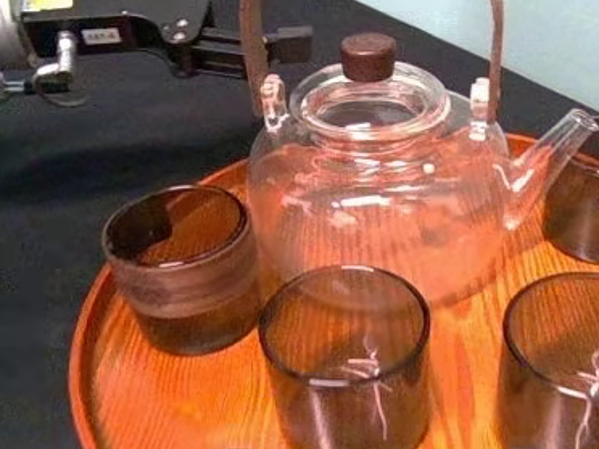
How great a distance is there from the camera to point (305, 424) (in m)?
0.23

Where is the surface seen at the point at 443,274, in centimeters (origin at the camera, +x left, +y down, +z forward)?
(-7.2, 2.5, 31.0)

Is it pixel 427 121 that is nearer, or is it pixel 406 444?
pixel 406 444

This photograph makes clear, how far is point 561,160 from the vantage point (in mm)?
310

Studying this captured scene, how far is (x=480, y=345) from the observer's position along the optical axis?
29.7 centimetres

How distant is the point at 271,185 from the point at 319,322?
3.11 inches

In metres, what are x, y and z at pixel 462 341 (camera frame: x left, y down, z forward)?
(-0.080, 0.058, 0.301)

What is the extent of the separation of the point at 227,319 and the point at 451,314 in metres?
0.11

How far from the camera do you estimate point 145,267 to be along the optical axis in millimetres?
286

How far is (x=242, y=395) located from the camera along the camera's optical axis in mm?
293

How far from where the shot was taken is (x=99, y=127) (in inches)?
22.23

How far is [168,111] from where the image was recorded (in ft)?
1.90

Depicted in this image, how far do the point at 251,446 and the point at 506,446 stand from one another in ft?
0.35

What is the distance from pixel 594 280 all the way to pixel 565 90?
32.9 cm

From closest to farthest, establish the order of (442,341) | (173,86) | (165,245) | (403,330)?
(403,330) → (442,341) → (165,245) → (173,86)

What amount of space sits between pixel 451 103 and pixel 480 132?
2.1 centimetres

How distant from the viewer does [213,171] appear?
48.1 centimetres

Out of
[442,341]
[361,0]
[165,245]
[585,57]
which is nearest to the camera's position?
[442,341]

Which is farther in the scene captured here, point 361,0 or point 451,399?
point 361,0

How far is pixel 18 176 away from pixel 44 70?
18.6 centimetres

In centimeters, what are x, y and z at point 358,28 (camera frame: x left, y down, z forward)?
(-6.5, -21.2, 70.6)

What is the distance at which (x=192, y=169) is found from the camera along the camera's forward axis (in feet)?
1.60

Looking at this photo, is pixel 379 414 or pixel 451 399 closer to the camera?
pixel 379 414
